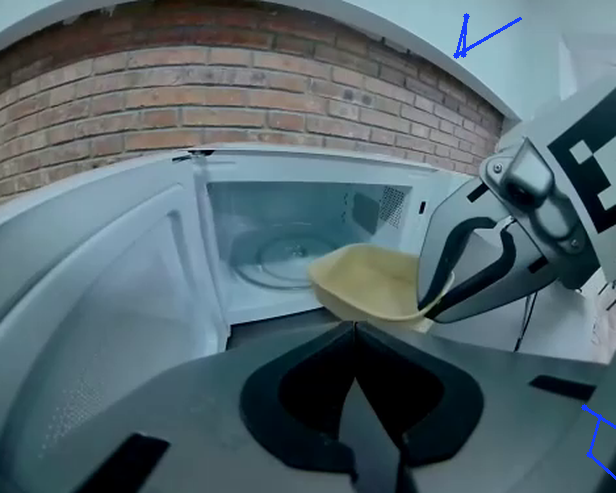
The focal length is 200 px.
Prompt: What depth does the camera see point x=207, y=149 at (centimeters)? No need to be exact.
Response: 17 centimeters

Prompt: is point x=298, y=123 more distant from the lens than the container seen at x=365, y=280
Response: Yes

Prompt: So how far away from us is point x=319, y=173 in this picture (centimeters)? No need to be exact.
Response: 21 centimeters

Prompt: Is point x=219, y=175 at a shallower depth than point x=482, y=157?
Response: Yes

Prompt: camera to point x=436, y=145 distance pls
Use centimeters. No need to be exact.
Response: 70 centimeters

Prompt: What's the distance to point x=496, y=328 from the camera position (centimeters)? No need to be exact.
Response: 26 centimeters

